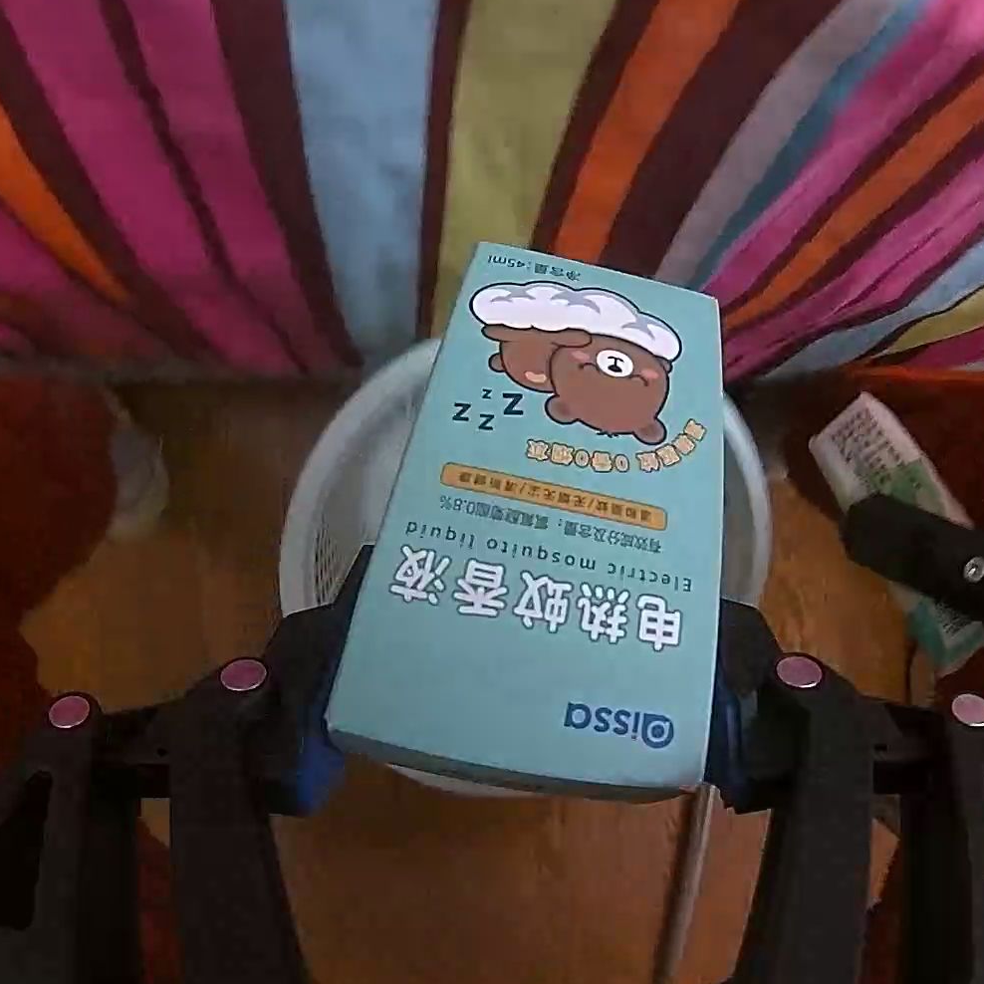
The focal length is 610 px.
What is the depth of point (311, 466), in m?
0.260
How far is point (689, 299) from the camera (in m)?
0.104
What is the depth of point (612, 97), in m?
0.138
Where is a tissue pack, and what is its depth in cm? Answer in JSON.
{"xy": [889, 463], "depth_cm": 13.2}
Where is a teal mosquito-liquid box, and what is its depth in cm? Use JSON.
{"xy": [541, 523], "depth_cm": 7.8}
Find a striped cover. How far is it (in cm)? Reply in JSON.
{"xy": [421, 15], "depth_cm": 10.8}
